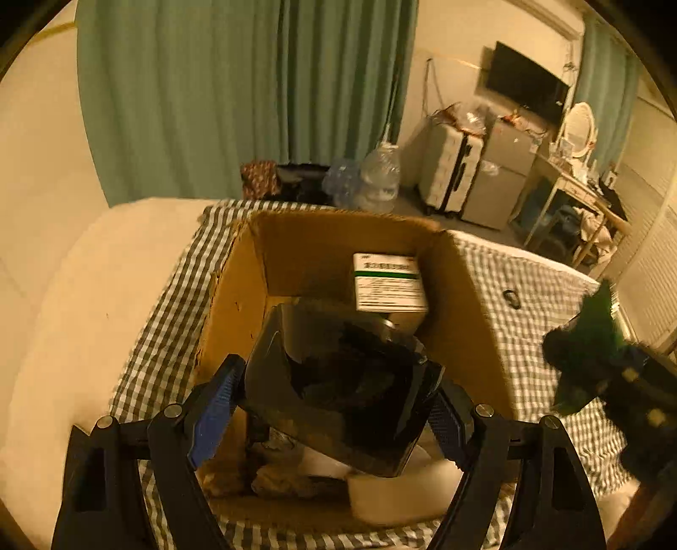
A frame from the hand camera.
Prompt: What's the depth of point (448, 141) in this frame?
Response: 1235 mm

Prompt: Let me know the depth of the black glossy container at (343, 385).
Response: 75 mm

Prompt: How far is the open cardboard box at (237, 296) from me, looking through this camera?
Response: 226 mm

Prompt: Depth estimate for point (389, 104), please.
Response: 1482 mm

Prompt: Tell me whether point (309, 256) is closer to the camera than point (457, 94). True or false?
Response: True

